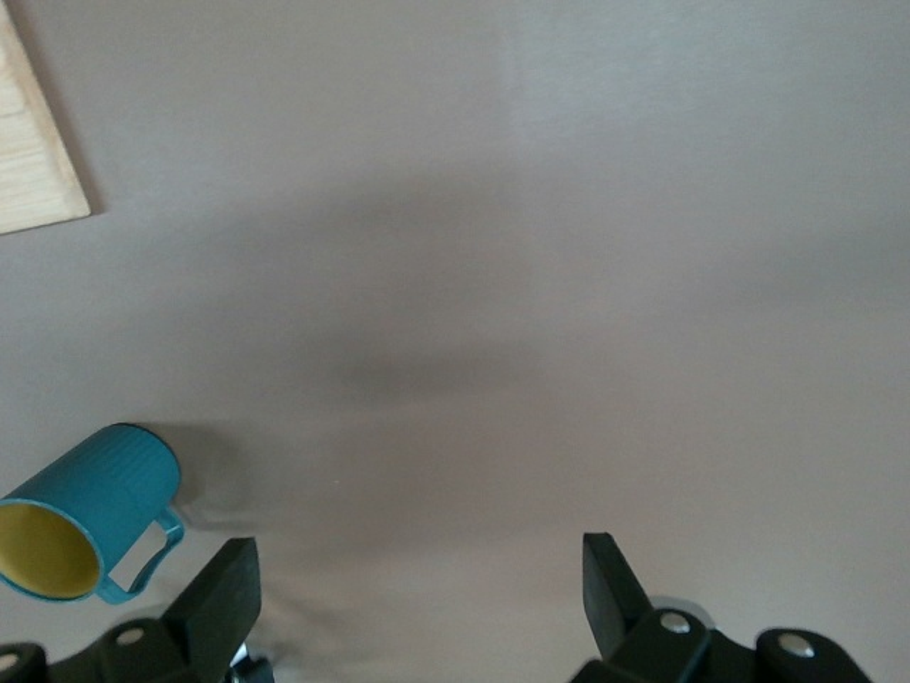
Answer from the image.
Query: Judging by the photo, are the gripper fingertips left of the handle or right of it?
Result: right
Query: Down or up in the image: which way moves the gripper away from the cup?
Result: up
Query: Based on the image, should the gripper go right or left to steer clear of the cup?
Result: right
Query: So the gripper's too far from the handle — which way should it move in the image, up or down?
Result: down
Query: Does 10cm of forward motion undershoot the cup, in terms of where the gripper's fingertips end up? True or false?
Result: true
